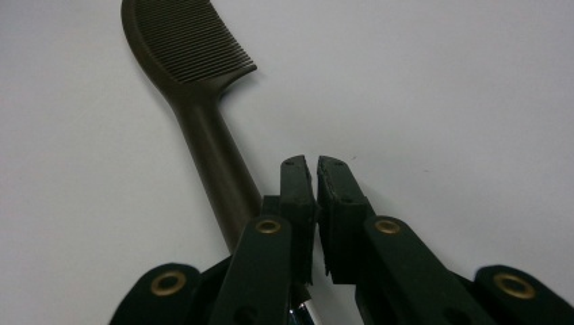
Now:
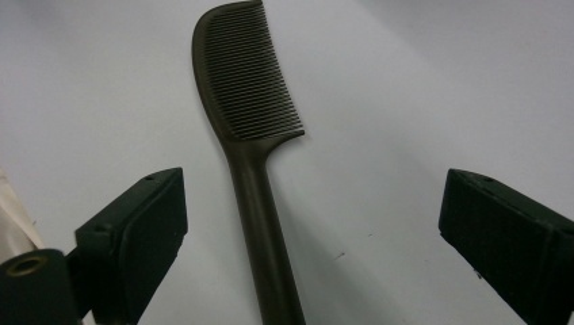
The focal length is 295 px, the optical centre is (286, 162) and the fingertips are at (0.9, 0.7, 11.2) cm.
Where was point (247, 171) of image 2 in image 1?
[194, 108]
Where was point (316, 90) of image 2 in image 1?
[261, 29]
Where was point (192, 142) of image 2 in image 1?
[133, 105]
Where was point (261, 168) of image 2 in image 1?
[212, 106]
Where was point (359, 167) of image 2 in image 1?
[324, 92]
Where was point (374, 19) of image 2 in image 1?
out of view
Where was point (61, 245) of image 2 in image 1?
out of view
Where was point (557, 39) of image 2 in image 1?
out of view
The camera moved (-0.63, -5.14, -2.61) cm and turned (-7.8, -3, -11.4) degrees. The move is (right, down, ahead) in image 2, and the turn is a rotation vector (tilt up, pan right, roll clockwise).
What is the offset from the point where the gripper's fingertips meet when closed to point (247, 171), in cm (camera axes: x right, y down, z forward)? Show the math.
In image 1: (194, 108)
Lens distortion: small
Without the rotation = (194, 108) rotated by (7.8, 3, 11.4) degrees = (224, 50)
Shift in y = 50 − 171 = -121 px
Pixels from centre = 50 − 162 = -112 px
Depth = (focal length × move down − pixels from centre × move ahead) / shift = (295 × (-5.14) − (-112) × (-2.61)) / (-121) = (-1516.3 − 292.32) / (-121) = -1808.62 / (-121) = 14.9 cm
Right of the camera = (x − centre x) × depth / focal length = (247 − 286) × 14.9 / 295 = -2.0 cm
Down from the camera = (y − centre y) × depth / focal length = (171 − 162) × 14.9 / 295 = 0.5 cm
Offset = (right, down, depth) − fingertips = (-2.0, 0.5, 14.9) − (0.9, 0.7, 11.2) = (-2.9, -0.2, 3.7) cm
Between the fingers? no
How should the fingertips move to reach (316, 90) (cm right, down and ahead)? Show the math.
In image 1: (261, 29)
Lens distortion: small
Without the rotation = (261, 29) rotated by (7.8, 3, 11.4) degrees = (308, -23)
Shift in y = -23 − 90 = -113 px
Pixels from centre = -23 − 162 = -185 px
Depth = (focal length × move down − pixels from centre × move ahead) / shift = (295 × (-5.14) − (-185) × (-2.61)) / (-113) = (-1516.3 − 482.85) / (-113) = -1999.15 / (-113) = 17.7 cm
Right of the camera = (x − centre x) × depth / focal length = (316 − 286) × 17.7 / 295 = 1.8 cm
Down from the camera = (y − centre y) × depth / focal length = (90 − 162) × 17.7 / 295 = -4.3 cm
Offset = (right, down, depth) − fingertips = (1.8, -4.3, 17.7) − (0.9, 0.7, 11.2) = (0.9, -5.0, 6.5) cm
Between the fingers? no
